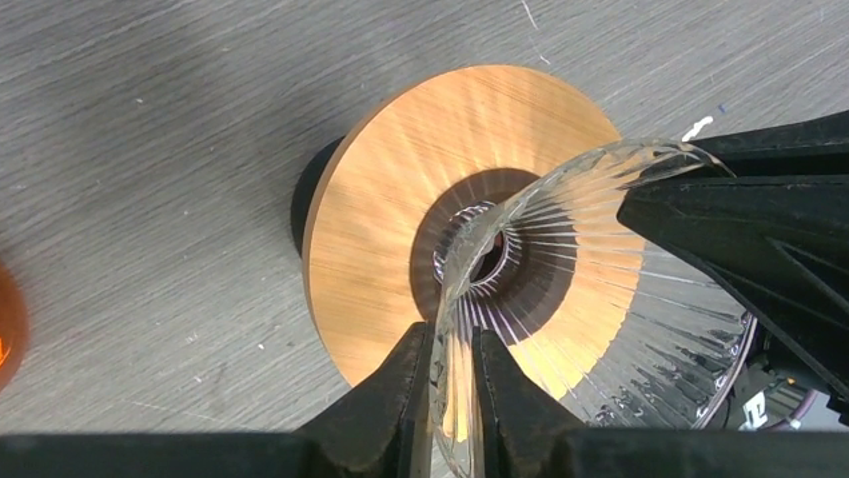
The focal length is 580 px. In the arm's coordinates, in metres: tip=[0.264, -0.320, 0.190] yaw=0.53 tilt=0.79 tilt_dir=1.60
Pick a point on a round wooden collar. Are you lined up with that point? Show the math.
Round wooden collar: at (426, 174)
Spot straight below the gripper: (406, 311)
Offset right in the picture: about 0.006 m
Offset up in the picture: about 0.042 m
Picture right, in the arm's axes = (cos(yaw), sin(yaw)) = (cos(0.53), sin(0.53)) = (0.863, 0.506)
Picture up, in the arm's axes = (-sin(yaw), cos(yaw)) = (-0.506, 0.863)
Move = offset right * picture right + offset up * picture up = 0.006 * (0.863, 0.506) + 0.042 * (-0.506, 0.863) = (-0.016, 0.039) m
Target = tip + move = (0.264, -0.320) + (-0.016, 0.039) = (0.248, -0.281) m
Length of the move = sqrt((-0.016)^2 + 0.039^2) = 0.042 m
Lined up (within 0.02 m)? 0.042 >= 0.02, so no
